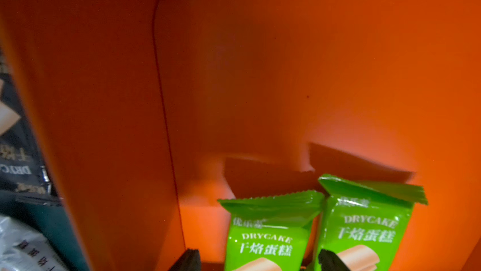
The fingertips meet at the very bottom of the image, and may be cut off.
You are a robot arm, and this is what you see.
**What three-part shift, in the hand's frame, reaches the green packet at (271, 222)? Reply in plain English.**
You'd move 0.2 in to the right, 0.5 in up and 0.5 in forward.

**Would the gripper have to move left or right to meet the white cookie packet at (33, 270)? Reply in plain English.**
Left, I think.

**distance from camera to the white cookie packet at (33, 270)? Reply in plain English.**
It's 4.9 in away.

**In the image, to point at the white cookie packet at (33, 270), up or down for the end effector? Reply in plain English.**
The answer is down.

